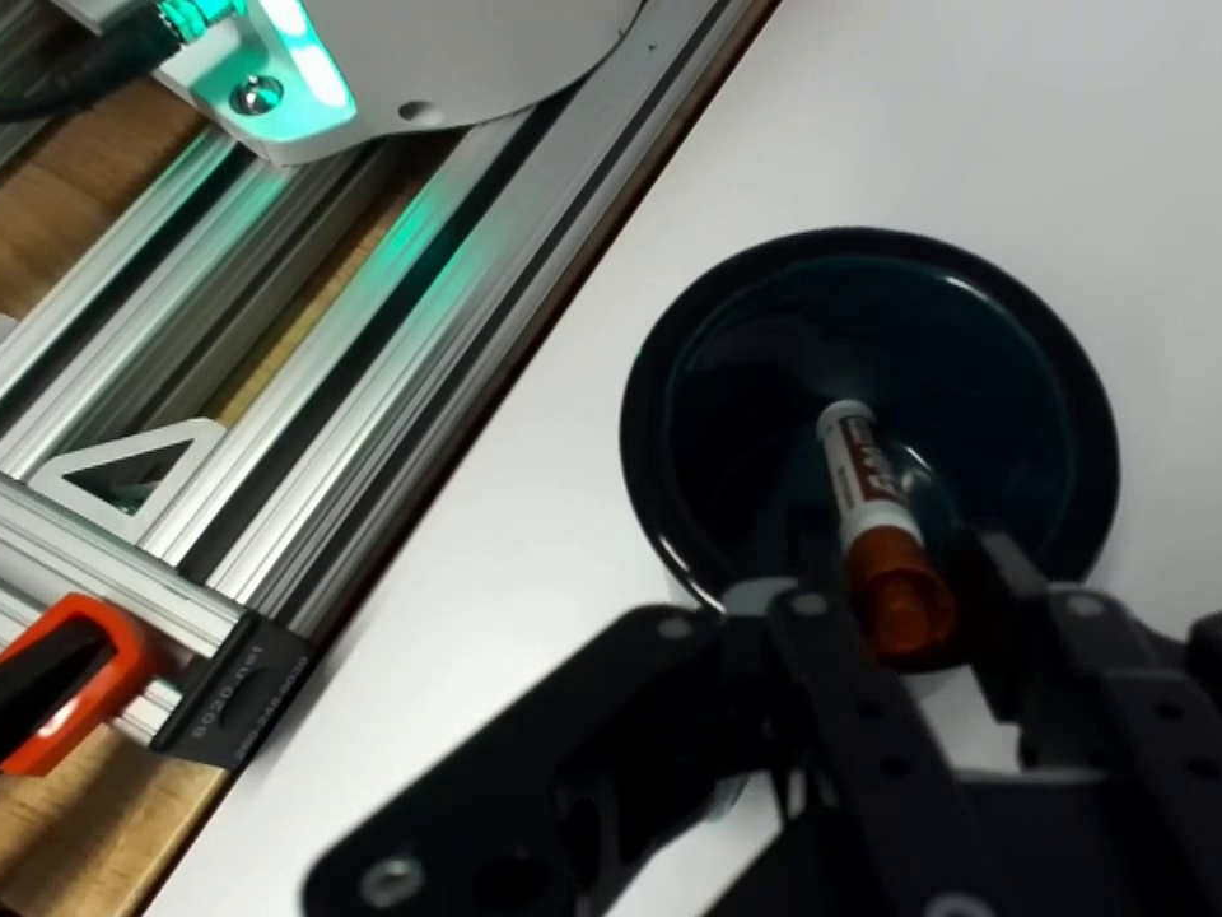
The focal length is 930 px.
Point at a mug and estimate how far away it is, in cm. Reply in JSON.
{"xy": [652, 420], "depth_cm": 19.7}
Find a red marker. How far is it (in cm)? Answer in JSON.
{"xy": [876, 489], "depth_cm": 20.1}
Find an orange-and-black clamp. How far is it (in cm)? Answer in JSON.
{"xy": [80, 688], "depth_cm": 21.7}
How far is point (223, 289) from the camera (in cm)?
28.6
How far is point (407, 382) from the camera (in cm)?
26.2
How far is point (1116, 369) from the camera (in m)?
0.304
